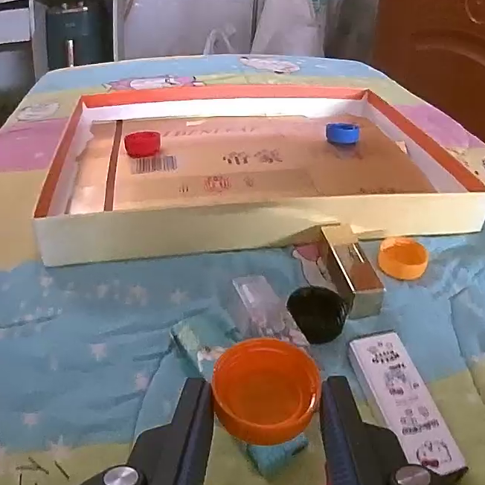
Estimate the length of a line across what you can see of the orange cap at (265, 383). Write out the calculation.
Real span ≈ 3.0 cm
Edge pixels: (265, 338), (265, 445)
Span in the image = 445 - 338 = 107 px
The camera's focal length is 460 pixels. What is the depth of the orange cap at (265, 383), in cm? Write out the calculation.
Depth = focal length * real span / span in the image = 460 * 3.0 / 107 = 12.9 cm
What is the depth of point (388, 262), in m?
0.258
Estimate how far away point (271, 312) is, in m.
0.209
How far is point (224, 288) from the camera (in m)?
0.243
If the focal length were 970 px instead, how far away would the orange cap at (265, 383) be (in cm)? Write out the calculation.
Depth = focal length * real span / span in the image = 970 * 3.0 / 107 = 27.2 cm
